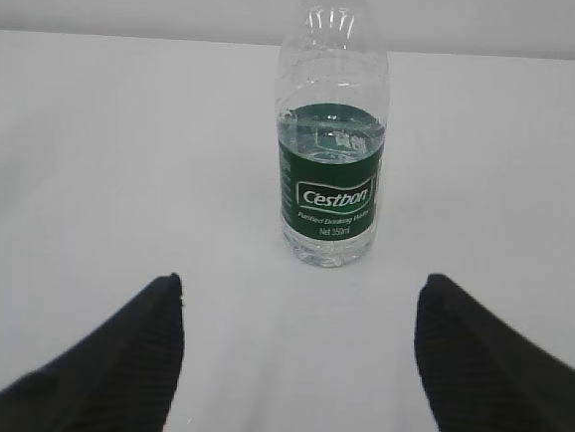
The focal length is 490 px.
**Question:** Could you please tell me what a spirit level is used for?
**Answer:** A spirit level is used to check whether a surface is perfectly horizontal or vertical.

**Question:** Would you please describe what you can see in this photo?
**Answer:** A clear plastic Cestbon water bottle with a dark green label stands upright on a plain white surface. Two dark, blurry gripper fingers reach in from the lower left and lower right corners. The top of the bottle is cut off by the edge of the photo.

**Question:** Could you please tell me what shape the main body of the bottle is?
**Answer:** The main body of the bottle is roughly cylindrical.

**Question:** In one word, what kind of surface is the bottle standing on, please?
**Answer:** Table

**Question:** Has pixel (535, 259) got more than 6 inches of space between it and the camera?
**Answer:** yes

